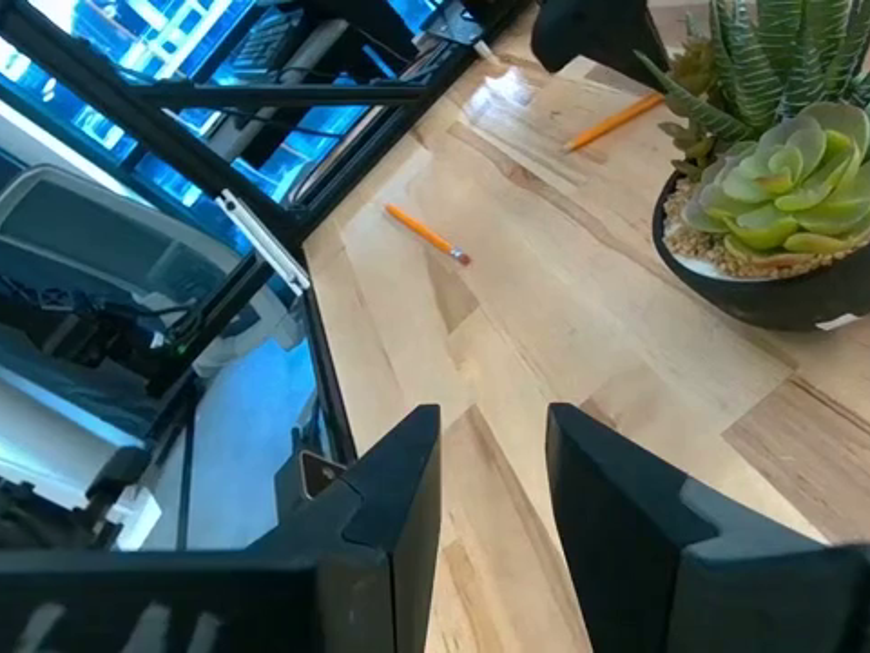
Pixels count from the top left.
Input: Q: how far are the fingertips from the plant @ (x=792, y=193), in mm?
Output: 152 mm
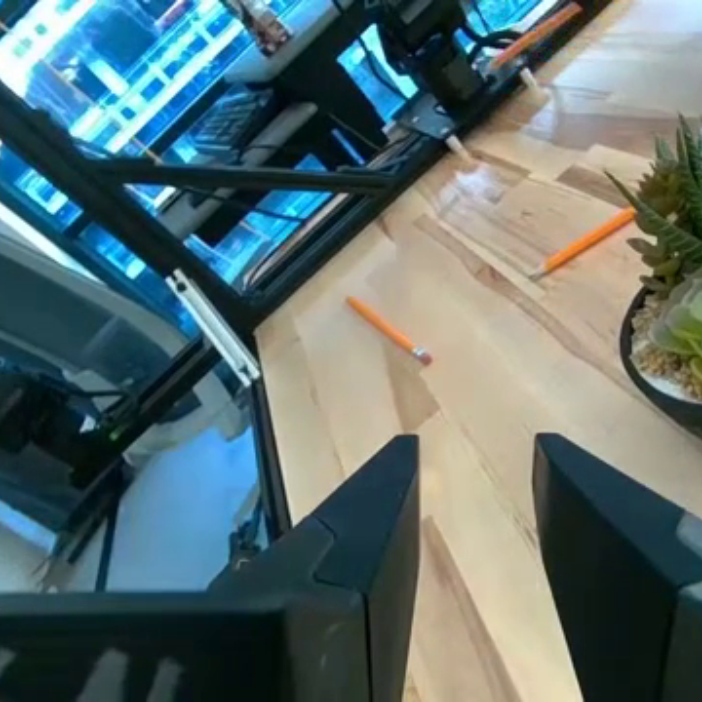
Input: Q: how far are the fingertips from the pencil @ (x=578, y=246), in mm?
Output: 350 mm
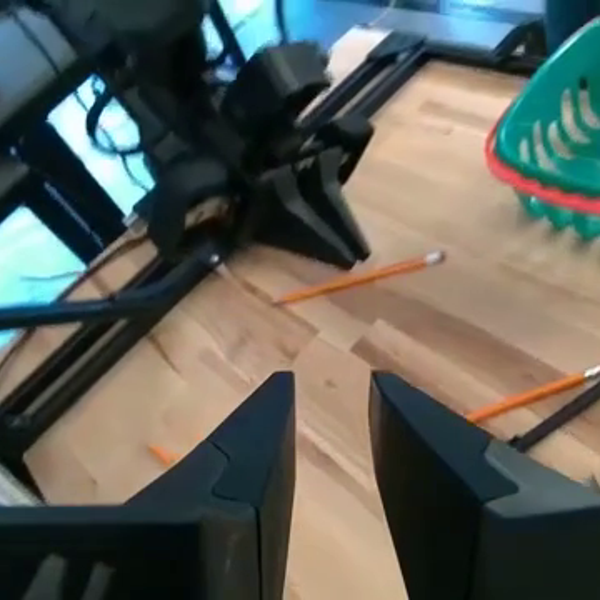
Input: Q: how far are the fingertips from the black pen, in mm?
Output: 382 mm
